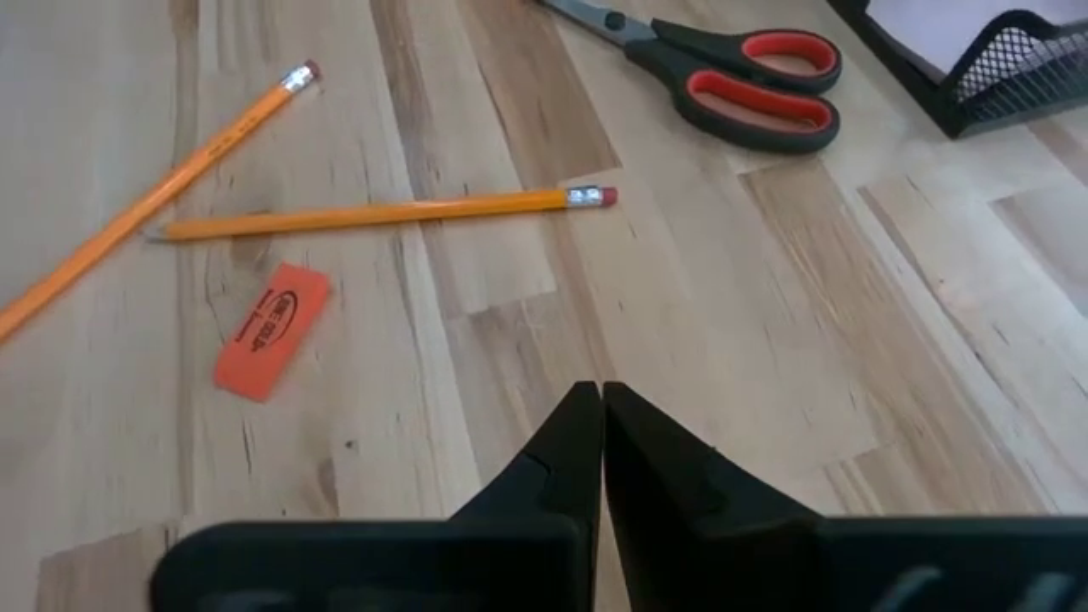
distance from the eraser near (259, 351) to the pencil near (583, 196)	13.1 cm
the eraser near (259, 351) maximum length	4.9 cm
